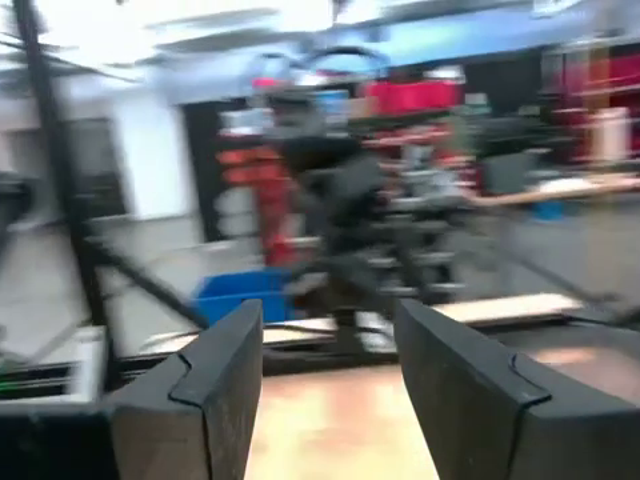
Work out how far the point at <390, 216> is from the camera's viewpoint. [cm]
Approx. 41 centimeters.
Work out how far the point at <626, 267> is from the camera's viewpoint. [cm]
Approx. 301 centimeters.
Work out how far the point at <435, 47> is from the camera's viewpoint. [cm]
Approx. 449 centimeters.
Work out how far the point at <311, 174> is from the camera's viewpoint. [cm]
Approx. 43 centimeters.
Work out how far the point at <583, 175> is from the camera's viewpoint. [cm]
Approx. 233 centimeters.
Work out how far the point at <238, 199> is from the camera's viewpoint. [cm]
Approx. 264 centimeters.
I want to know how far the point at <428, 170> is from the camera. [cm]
Approx. 217 centimeters.
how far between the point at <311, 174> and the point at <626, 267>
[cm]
Approx. 330 centimeters.
